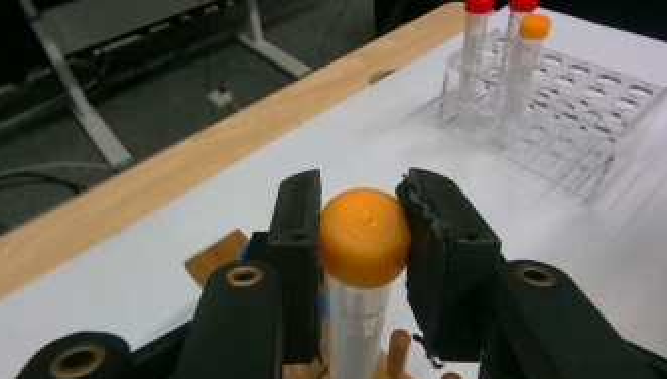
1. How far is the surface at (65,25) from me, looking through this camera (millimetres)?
1429 mm
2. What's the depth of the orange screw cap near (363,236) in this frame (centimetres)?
8.7 cm
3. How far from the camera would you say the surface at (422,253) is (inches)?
3.4 in
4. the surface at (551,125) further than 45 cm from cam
No
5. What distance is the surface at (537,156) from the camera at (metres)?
0.383 m
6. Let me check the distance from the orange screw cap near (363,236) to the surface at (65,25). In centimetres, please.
170.7 cm
